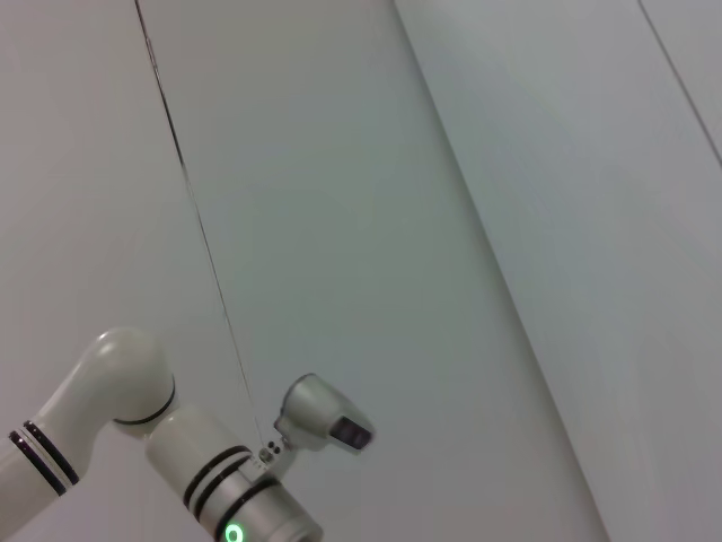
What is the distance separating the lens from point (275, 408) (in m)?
0.80

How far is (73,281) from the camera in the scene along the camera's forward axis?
80.1 centimetres

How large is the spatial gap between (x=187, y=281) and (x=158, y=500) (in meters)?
0.25

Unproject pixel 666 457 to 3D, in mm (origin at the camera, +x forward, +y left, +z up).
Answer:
(696, -300, -187)

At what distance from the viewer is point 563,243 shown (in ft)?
2.53

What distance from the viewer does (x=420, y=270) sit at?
2.842ft

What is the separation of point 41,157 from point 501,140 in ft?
1.82

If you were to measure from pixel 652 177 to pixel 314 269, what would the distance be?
1.308ft

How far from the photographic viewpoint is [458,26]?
2.765 ft

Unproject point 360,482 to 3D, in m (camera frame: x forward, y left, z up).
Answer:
(0.796, 0.010, -0.244)

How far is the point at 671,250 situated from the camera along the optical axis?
2.114 feet

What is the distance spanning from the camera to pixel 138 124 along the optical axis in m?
0.85

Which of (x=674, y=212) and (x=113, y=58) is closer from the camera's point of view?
(x=674, y=212)

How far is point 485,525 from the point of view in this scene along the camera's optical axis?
803mm

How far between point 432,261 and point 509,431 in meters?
0.23
